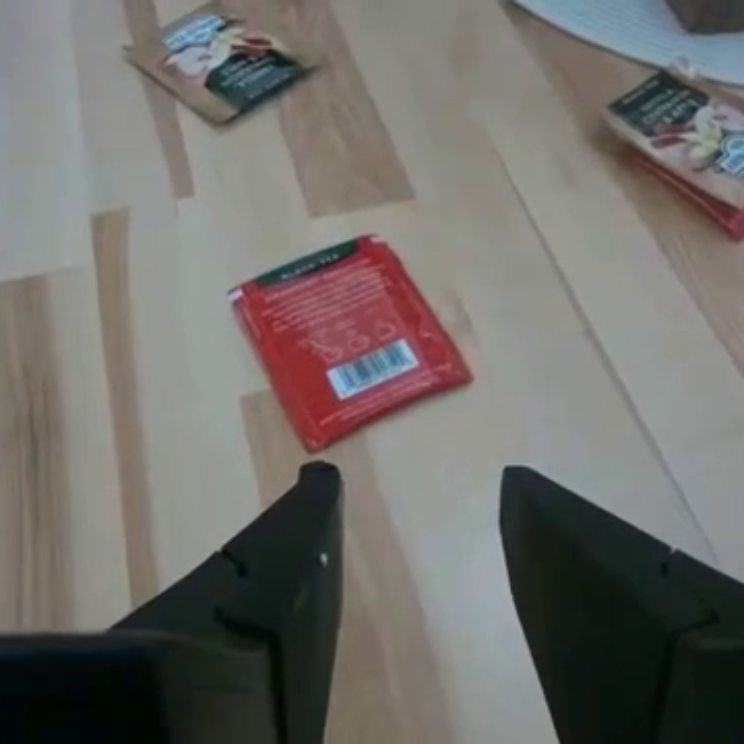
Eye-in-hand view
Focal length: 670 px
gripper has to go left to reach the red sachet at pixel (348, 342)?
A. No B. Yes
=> B
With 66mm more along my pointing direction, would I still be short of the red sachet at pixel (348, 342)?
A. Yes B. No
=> A
